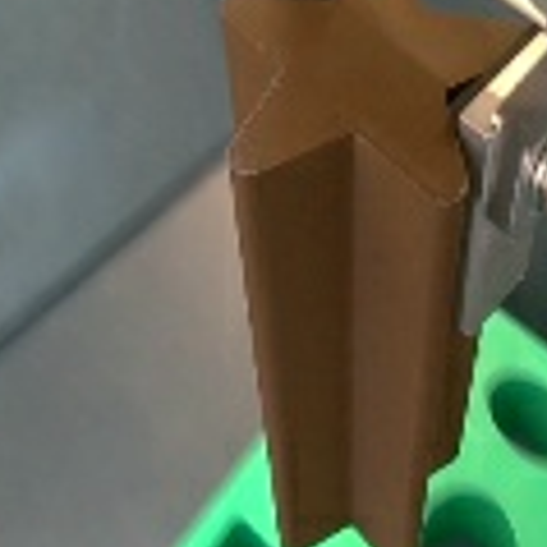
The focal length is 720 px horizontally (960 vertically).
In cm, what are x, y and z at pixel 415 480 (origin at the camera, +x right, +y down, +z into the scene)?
(2.9, 3.1, 14.0)

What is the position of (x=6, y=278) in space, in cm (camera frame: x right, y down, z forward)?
(-18.3, 0.4, 52.5)

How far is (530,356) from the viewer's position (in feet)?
1.332

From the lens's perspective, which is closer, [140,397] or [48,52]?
[140,397]

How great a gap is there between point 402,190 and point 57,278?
46.6 centimetres

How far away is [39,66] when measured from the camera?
534mm

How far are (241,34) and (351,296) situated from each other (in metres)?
0.038

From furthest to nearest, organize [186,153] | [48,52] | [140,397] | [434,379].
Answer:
[186,153] → [48,52] → [140,397] → [434,379]

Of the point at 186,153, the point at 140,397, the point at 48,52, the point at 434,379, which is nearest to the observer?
the point at 434,379

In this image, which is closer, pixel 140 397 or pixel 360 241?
pixel 360 241

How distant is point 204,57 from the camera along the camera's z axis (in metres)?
0.594

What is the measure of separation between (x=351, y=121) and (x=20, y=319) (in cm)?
45.9

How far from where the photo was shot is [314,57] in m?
0.119

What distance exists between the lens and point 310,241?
115 millimetres

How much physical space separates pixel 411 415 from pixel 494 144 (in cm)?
4.4

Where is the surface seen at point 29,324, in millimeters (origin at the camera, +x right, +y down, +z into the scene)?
(-169, 28, 527)

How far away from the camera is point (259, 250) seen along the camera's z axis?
0.369 feet

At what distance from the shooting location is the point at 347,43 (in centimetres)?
12.0

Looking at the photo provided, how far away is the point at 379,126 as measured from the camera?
108mm

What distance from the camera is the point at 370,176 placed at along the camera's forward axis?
0.109 m

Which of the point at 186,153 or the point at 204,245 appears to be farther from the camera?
the point at 186,153

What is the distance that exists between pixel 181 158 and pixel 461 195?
1.630 ft

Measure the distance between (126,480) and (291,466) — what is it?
1.089 feet
